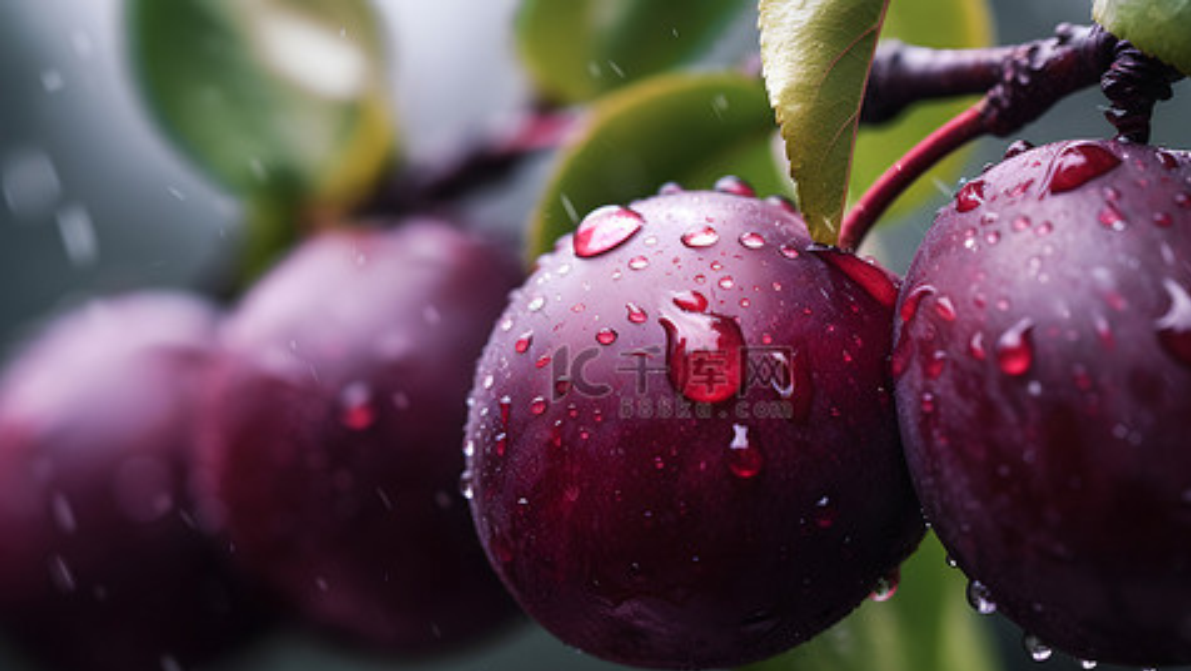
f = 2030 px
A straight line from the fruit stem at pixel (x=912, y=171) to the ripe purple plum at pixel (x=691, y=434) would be 40 mm long.
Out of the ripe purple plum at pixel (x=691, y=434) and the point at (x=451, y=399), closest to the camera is the ripe purple plum at pixel (x=691, y=434).
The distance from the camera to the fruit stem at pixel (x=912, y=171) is 211 mm.
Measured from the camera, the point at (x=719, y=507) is 192 mm away.
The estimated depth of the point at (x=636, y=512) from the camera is 193 mm.
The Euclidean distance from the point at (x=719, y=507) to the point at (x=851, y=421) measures 16 mm.
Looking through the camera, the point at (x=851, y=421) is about 196 mm away.
